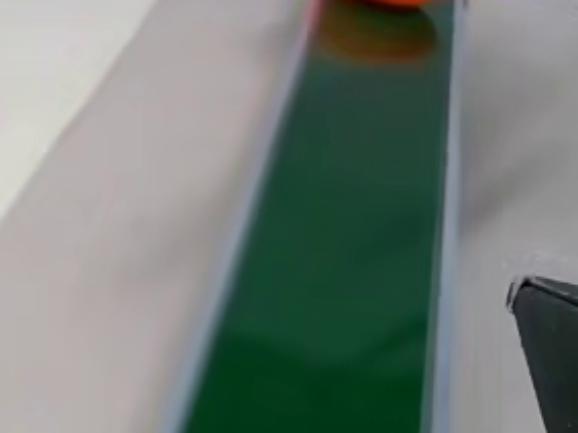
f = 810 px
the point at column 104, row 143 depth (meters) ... 0.462
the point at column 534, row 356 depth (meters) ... 0.105
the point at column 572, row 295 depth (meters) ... 0.095
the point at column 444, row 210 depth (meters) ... 0.349
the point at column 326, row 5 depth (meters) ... 0.510
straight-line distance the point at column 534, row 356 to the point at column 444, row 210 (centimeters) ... 24.7
